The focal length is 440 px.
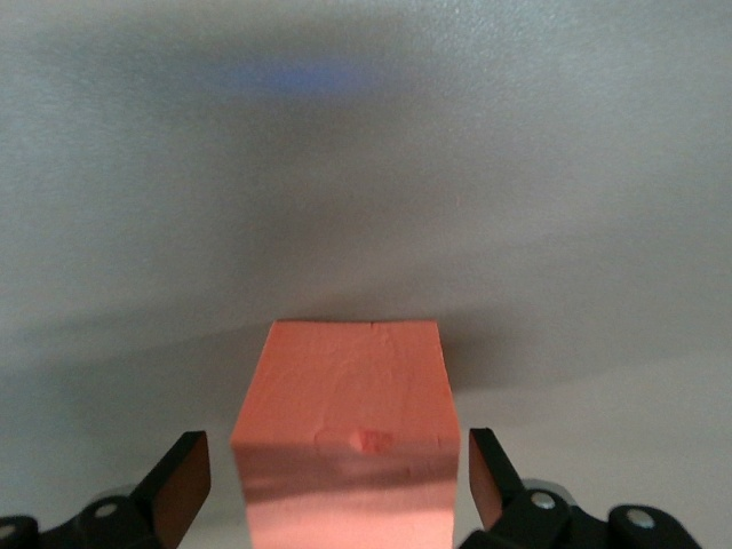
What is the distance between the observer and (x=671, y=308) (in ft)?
0.56

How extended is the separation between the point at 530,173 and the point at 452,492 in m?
0.10

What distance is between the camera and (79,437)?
20.5 centimetres

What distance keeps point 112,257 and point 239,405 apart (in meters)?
0.08

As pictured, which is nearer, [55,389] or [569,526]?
[569,526]

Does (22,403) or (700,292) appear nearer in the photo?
(700,292)

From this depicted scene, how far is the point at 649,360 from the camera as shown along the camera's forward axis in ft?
0.60

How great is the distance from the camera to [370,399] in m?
0.13

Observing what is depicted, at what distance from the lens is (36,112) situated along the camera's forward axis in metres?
0.14

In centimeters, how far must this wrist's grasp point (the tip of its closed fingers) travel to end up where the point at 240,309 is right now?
6.2

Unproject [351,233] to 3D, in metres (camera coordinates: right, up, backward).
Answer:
(-0.006, 0.015, -0.158)

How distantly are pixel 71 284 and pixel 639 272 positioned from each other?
215mm

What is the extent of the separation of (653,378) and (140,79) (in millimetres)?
224

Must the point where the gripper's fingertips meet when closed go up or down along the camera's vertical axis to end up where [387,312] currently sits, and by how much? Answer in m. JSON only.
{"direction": "up", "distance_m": 0.045}

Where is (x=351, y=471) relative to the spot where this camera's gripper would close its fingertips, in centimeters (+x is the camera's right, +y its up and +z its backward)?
(0.6, 0.5, 4.1)

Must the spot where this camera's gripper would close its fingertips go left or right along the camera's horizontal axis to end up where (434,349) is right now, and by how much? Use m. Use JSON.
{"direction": "right", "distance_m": 0.034}

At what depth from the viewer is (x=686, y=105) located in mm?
137

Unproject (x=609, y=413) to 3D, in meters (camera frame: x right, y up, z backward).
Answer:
(0.107, -0.061, -0.196)

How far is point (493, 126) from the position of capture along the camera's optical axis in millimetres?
140

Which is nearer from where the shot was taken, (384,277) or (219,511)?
(384,277)

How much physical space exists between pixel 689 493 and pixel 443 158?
0.704ft

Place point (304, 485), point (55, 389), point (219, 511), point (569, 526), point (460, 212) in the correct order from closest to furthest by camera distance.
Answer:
point (569, 526) < point (304, 485) < point (460, 212) < point (55, 389) < point (219, 511)

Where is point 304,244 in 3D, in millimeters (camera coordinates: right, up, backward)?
(-23, 12, -160)

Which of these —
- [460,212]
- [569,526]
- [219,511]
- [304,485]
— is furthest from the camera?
[219,511]

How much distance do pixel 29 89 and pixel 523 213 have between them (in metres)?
0.16

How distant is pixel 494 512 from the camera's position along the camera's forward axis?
0.12 meters

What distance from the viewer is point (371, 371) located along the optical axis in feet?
0.48
